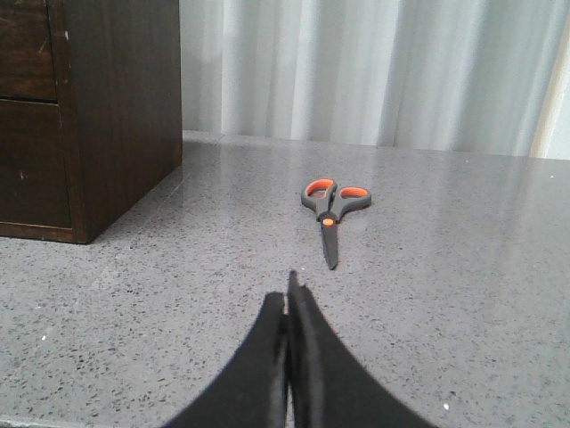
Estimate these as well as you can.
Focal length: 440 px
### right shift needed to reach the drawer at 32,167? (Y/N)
N.

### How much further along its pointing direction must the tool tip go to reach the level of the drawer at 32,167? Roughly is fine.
23 cm.

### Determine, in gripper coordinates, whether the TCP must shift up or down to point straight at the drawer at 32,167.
Down.

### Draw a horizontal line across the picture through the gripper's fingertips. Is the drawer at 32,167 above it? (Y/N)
Y.

